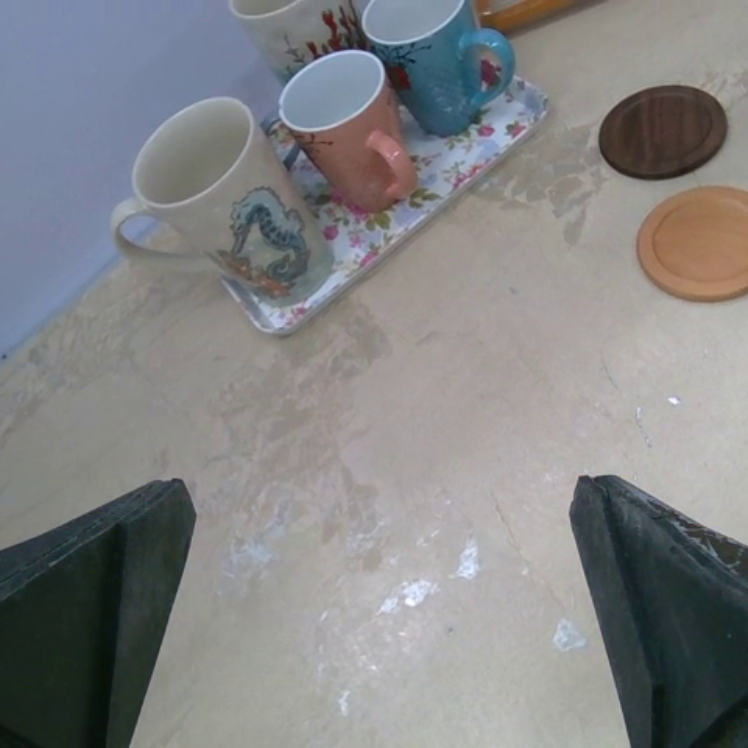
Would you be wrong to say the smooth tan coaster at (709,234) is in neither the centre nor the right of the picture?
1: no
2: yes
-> 2
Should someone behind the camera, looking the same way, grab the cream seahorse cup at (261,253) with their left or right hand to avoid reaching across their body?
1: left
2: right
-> 1
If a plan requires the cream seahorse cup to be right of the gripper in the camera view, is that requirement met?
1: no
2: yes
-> 1
